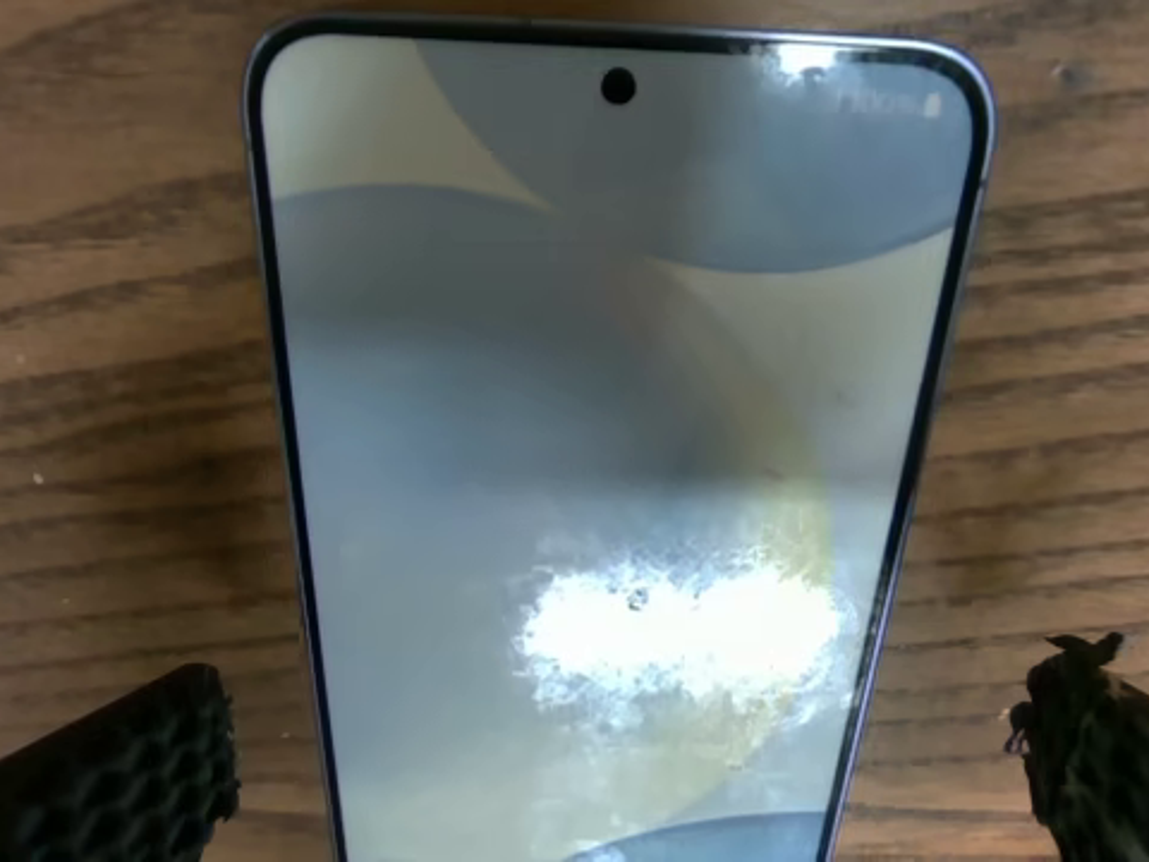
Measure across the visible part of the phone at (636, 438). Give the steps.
Physical size ≈ 7.6 cm
Opposite edges: (286, 438), (927, 438)
Size in the image = 927 - 286 = 641 px
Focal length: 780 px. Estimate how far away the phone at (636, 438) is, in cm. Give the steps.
Distance from the camera = focal length * physical size / size in the image = 780 * 7.6 / 641 = 9.2 cm
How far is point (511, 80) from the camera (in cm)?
7.6
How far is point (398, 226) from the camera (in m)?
0.08
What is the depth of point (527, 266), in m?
0.08
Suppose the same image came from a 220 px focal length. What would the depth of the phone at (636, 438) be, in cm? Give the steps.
Distance from the camera = focal length * physical size / size in the image = 220 * 7.6 / 641 = 2.6 cm
